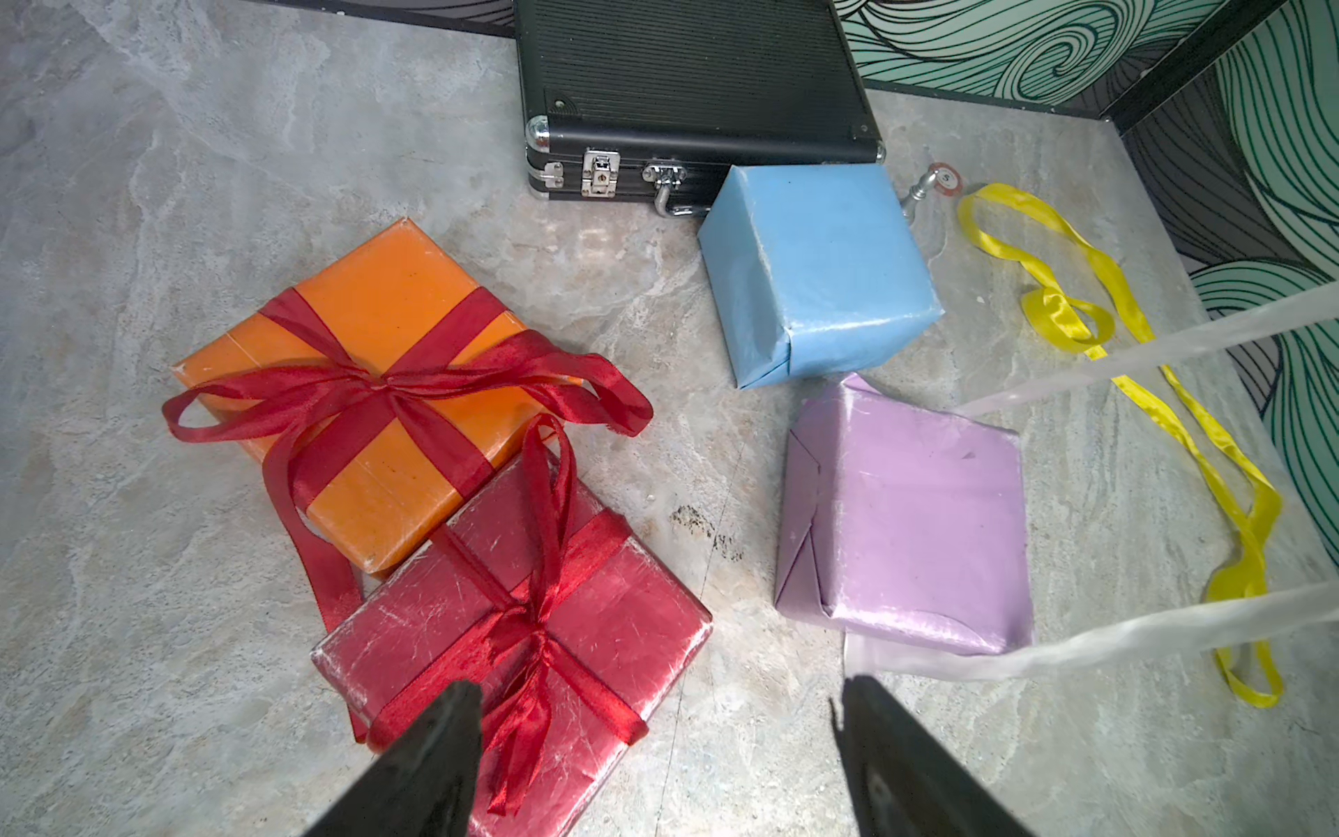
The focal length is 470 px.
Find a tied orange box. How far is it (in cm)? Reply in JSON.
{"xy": [386, 289], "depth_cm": 25.1}
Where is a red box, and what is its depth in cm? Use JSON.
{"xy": [623, 616], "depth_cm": 23.0}
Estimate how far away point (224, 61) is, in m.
0.36
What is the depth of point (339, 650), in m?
0.20
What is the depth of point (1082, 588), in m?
0.38
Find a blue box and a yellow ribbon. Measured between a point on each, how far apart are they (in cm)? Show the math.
Blue box: at (818, 274), depth: about 31.7 cm
Yellow ribbon: at (1055, 310), depth: about 45.8 cm
Difference in the image plane: about 28.0 cm
Depth difference = 45.8 - 31.7 = 14.1 cm
Total distance = sqrt(difference in the image plane^2 + depth difference^2) = sqrt(28.0^2 + 14.1^2) = 31.3 cm
